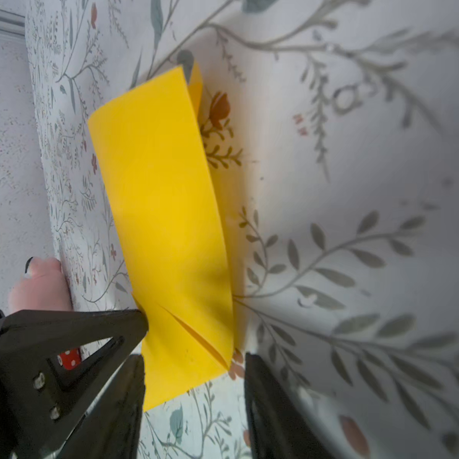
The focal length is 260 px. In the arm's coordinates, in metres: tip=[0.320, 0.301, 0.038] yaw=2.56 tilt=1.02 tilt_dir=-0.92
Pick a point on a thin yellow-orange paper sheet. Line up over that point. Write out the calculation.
Thin yellow-orange paper sheet: at (144, 128)
Where the gripper would land: (229, 351)
Gap right in the picture ≈ -0.035 m
Gap up in the picture ≈ 0.084 m
Picture right, in the arm's axes = (cos(yaw), sin(yaw)) = (cos(2.56), sin(2.56)) = (-0.836, 0.549)
Picture up, in the arm's axes = (-sin(yaw), cos(yaw)) = (-0.549, -0.836)
Move = gap right × picture right + gap up × picture up = -0.035 × (-0.836, 0.549) + 0.084 × (-0.549, -0.836) = (-0.017, -0.089) m
Goal = tip + move = (0.320, 0.301) + (-0.017, -0.089) = (0.303, 0.212) m
Distance to move = √((-0.017)² + (-0.089)²) = 0.091 m
Lined up before the move (within 0.02 m)? 0.091 ≥ 0.02, so no
